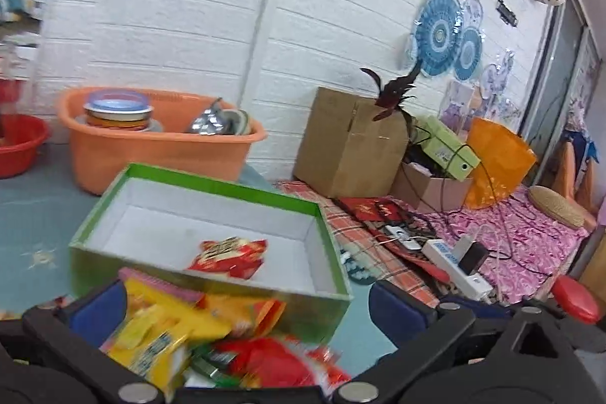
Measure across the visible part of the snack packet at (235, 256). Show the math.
True size: about 7.2 cm
Edges: (200, 253), (263, 260)
Size in pixels = sqrt((263 - 200)^2 + (260 - 253)^2) = 63 px
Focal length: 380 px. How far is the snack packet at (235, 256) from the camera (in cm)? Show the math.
Depth = focal length * true size / size in pixels = 380 * 7.2 / 63 = 43.4 cm
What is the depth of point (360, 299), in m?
0.458
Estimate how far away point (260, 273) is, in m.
0.458
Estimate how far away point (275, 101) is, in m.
0.872
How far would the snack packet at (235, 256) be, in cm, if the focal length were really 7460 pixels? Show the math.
Depth = focal length * true size / size in pixels = 7460 * 7.2 / 63 = 852.6 cm
